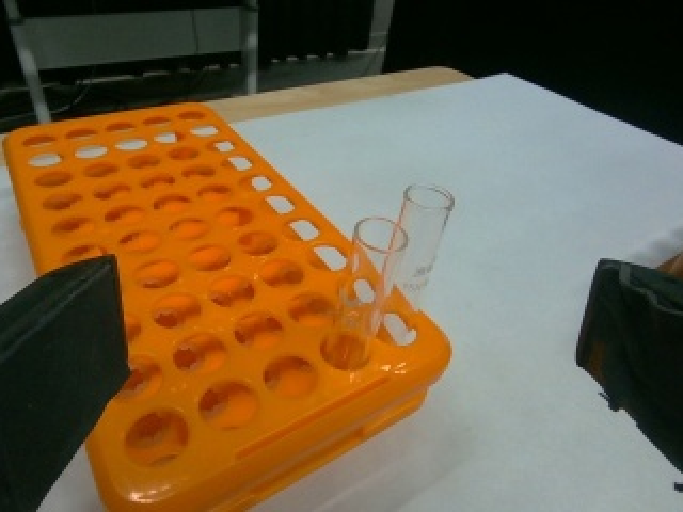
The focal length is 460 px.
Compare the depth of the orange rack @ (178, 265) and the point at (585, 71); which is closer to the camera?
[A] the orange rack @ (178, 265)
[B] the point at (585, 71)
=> [A]
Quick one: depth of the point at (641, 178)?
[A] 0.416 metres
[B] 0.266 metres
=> [A]
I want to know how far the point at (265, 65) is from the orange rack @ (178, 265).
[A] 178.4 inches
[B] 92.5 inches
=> [B]
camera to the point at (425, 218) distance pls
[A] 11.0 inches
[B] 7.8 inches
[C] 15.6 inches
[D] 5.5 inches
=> [D]
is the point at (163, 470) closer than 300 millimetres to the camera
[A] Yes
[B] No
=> [A]
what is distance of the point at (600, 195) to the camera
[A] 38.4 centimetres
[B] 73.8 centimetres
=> [A]
